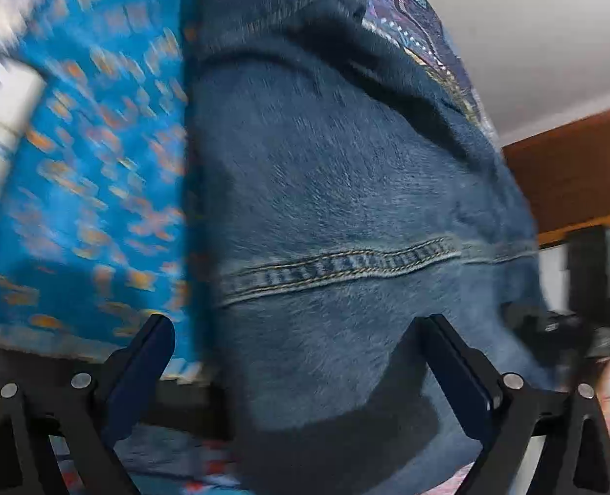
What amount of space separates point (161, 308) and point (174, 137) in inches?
3.32

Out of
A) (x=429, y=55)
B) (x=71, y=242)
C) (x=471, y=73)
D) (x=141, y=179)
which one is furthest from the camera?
(x=471, y=73)

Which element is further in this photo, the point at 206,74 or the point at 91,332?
the point at 206,74

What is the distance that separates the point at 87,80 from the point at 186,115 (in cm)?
6.0

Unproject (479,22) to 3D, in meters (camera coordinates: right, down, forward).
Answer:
(0.905, -1.124, 1.008)

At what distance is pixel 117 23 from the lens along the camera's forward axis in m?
0.106

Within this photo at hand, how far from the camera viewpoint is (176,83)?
137 mm

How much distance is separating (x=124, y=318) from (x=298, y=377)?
0.078m

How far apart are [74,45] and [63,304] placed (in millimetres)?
130

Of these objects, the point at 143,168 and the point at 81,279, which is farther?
the point at 143,168

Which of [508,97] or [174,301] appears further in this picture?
[508,97]

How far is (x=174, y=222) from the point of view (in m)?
0.132

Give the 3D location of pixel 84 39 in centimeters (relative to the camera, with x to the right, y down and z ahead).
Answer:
(-11.6, -10.8, 9.7)

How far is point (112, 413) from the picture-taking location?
0.188 ft

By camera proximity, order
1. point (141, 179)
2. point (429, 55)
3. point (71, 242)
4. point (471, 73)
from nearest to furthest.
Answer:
point (71, 242) < point (141, 179) < point (429, 55) < point (471, 73)

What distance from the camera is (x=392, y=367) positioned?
0.111 m

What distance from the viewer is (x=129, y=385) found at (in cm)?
7.0

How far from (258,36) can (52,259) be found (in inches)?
5.81

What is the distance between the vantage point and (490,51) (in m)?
1.166

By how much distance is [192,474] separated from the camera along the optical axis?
0.360ft

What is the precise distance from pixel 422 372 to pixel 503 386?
50 mm

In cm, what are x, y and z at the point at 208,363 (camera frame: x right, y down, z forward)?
(-4.5, 5.5, 12.9)

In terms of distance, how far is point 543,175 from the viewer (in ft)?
5.164
